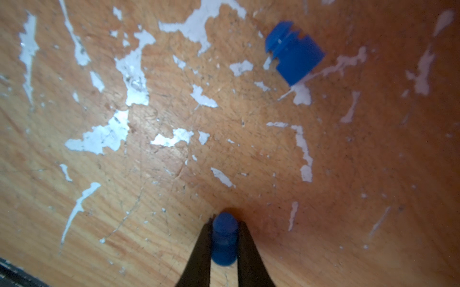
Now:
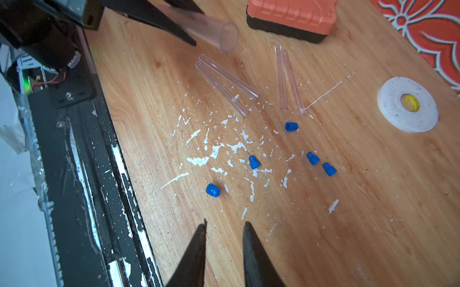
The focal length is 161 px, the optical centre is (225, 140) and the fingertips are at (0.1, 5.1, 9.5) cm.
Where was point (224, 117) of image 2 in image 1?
out of view
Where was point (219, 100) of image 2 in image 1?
out of view
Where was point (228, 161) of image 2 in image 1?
[193, 93]
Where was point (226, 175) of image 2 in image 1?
[205, 141]
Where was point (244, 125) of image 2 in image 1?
out of view
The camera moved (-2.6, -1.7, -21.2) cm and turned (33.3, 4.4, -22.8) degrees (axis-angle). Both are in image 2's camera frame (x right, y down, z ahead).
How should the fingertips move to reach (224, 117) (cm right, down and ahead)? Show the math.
In image 1: out of view, so can't triangulate
Estimated depth ~ 31.3 cm
Right of the camera ~ -0.2 cm
Down from the camera ~ -4.2 cm
Offset = (right, down, depth) - fingertips = (-0.2, -4.2, 31.3) - (0.1, 5.1, 9.5) = (-0.3, -9.3, 21.8) cm
If I closed now, would that point be between the fingertips? no
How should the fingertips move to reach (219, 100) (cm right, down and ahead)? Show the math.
In image 1: out of view, so can't triangulate
Estimated depth ~ 32.2 cm
Right of the camera ~ -1.1 cm
Down from the camera ~ -7.3 cm
Offset = (right, down, depth) - fingertips = (-1.1, -7.3, 32.2) - (0.1, 5.1, 9.5) = (-1.2, -12.4, 22.7) cm
If I closed now, would that point be between the fingertips? no
